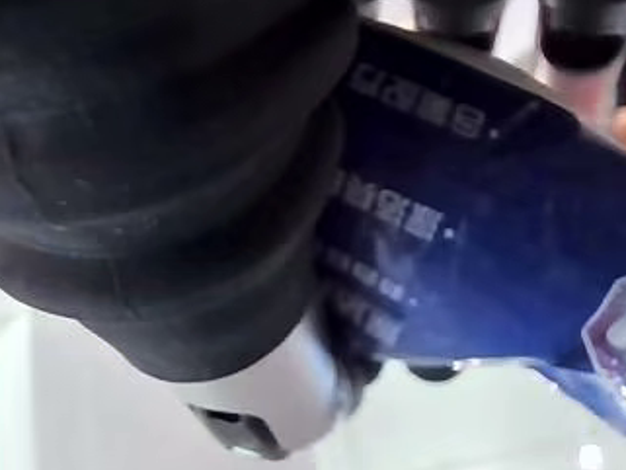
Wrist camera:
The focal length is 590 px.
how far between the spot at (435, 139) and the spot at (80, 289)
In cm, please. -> 5.1 centimetres
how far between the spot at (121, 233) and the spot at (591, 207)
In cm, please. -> 6.3 centimetres
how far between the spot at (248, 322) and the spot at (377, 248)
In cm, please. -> 2.3 centimetres
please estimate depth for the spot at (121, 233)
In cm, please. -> 6.4 centimetres
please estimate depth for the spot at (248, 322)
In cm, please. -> 7.9 centimetres
